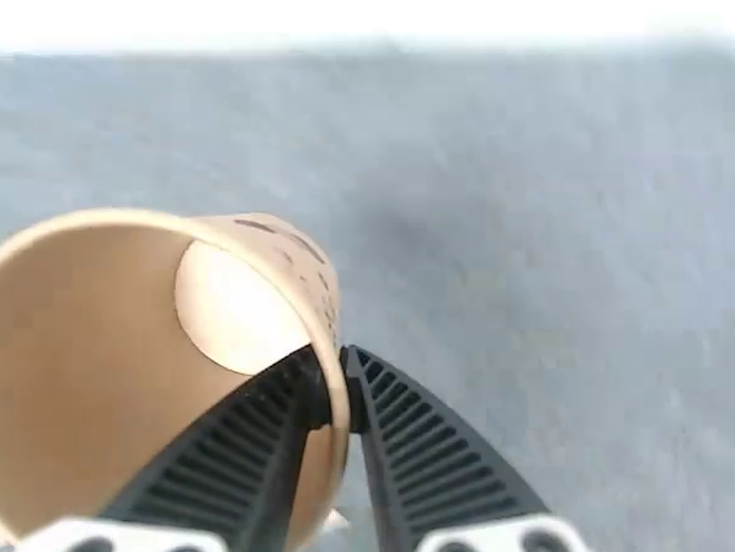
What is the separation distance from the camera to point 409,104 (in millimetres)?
410

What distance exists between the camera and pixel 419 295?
36.7 centimetres

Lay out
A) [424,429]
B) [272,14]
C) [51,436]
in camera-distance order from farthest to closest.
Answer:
[272,14], [51,436], [424,429]

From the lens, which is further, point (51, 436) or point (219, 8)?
point (219, 8)

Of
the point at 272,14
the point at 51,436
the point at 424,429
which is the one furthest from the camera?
the point at 272,14

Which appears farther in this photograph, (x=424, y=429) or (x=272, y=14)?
(x=272, y=14)

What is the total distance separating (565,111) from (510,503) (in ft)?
1.303

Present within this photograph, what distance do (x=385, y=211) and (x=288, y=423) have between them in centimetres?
28.7

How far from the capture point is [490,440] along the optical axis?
1.138 ft

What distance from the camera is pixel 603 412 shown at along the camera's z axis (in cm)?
36.0

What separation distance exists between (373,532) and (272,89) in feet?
0.980

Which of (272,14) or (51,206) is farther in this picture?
(272,14)

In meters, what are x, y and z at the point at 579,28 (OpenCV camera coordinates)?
(0.167, -0.195, 0.441)

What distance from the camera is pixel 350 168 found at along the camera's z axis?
1.275 feet

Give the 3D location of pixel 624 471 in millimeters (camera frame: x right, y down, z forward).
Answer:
(158, 120, 350)

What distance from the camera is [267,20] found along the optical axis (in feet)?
1.318

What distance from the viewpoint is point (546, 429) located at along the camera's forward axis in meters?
0.352

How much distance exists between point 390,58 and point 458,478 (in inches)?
15.12

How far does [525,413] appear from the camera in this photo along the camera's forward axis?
35.3 cm

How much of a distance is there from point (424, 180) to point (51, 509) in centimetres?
31.2

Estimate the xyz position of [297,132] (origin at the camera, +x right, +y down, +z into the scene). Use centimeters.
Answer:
(-4.9, -10.1, 39.2)

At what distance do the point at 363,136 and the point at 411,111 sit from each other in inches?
1.67

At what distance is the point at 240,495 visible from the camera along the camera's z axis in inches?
3.42
